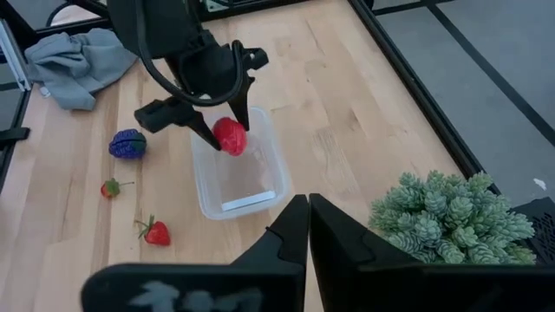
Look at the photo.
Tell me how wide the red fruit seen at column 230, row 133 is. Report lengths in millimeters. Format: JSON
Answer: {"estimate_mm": 38}
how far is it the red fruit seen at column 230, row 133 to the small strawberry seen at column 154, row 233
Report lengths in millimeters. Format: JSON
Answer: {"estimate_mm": 170}
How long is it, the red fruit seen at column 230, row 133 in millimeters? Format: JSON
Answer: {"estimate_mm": 56}
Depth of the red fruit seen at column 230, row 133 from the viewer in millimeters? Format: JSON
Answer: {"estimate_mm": 381}
